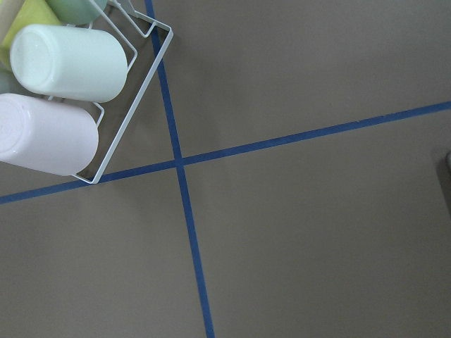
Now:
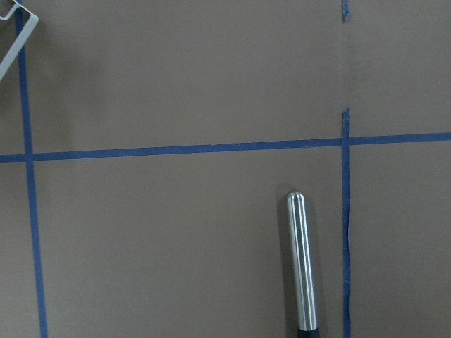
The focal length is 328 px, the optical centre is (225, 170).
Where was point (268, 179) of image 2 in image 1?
[420, 145]
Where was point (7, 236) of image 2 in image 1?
[163, 247]
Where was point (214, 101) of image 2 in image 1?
[352, 79]
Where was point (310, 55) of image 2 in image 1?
[434, 23]
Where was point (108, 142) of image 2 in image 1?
[254, 135]
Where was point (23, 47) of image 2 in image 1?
[162, 60]
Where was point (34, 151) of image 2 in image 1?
[183, 156]
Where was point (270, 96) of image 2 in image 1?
[405, 65]
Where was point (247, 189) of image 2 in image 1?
[402, 159]
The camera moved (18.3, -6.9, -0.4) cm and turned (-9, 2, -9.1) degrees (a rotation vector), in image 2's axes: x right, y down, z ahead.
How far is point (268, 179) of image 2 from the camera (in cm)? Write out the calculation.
Same point in image 1: (420, 145)
Lens distortion: small
Without the rotation = (420, 145) rotated by (9, -2, 9.1) degrees = (414, 124)
Shift in x = 414 - 268 = 146 px
Pixels from centre = 414 - 225 = 189 px
Depth = (focal length * move right - pixels from centre * move ahead) / shift = (328 * 18.3 - 189 * (-0.4)) / 146 = (6002.4 - (-75.6)) / 146 = 6078 / 146 = 41.6 cm
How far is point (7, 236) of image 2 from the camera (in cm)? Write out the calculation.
Same point in image 1: (163, 247)
Lens distortion: small
Without the rotation = (163, 247) rotated by (9, -2, 9.1) degrees = (145, 183)
Shift in x = 145 - 7 = 138 px
Pixels from centre = 145 - 225 = -80 px
Depth = (focal length * move right - pixels from centre * move ahead) / shift = (328 * 18.3 - (-80) * (-0.4)) / 138 = (6002.4 - 32) / 138 = 5970.4 / 138 = 43.3 cm
